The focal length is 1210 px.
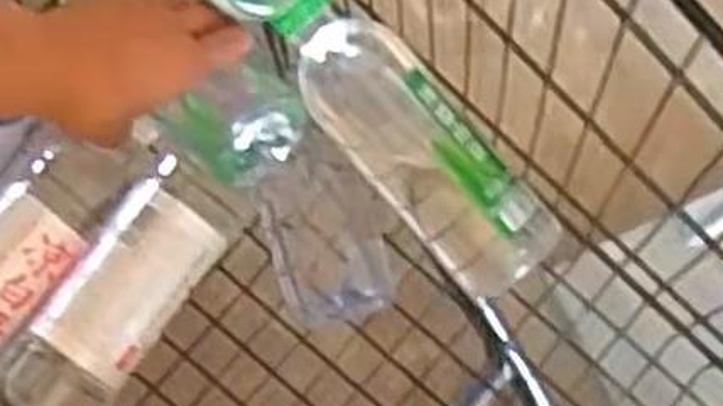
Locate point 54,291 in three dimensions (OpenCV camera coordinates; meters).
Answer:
(-0.170, 0.049, 0.670)

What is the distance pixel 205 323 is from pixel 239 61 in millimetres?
168

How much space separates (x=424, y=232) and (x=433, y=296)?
37 mm

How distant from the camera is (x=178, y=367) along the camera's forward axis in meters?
0.708

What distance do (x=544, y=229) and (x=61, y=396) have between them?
28.4 centimetres

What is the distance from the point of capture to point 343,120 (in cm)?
66.2

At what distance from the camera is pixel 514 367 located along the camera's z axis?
69.0 cm

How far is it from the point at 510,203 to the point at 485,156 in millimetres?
30

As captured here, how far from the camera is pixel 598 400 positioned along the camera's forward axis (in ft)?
2.236

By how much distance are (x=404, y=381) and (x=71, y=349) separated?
188mm

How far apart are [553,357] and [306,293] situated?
5.74 inches

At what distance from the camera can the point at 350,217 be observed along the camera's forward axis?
2.324ft

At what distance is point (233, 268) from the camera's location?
0.719 metres

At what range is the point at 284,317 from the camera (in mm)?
713

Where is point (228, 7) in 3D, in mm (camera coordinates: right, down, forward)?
(-68, -100, 623)

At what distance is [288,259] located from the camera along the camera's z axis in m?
0.710

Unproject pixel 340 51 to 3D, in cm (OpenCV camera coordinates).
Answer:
(-1.2, -8.3, 66.3)

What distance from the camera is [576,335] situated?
69.1cm
